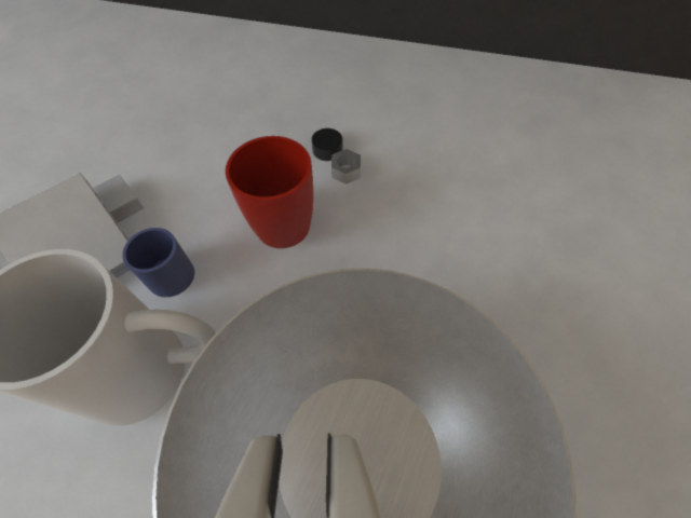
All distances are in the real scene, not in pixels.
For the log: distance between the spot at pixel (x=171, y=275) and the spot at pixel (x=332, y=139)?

183 mm

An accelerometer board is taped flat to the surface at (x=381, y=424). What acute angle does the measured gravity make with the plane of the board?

90°

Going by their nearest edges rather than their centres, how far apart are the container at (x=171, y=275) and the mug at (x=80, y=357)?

20 mm

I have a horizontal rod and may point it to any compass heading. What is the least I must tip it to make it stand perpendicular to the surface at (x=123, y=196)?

89°

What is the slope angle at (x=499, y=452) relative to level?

56°

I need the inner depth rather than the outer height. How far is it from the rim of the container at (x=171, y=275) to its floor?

37 mm

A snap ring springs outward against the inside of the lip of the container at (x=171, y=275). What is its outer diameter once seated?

32 mm

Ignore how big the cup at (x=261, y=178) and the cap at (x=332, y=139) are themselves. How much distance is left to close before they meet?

53 mm

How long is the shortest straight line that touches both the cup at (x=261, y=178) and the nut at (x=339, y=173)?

39 mm

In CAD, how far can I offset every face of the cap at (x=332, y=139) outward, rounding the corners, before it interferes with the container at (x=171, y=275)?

146 mm

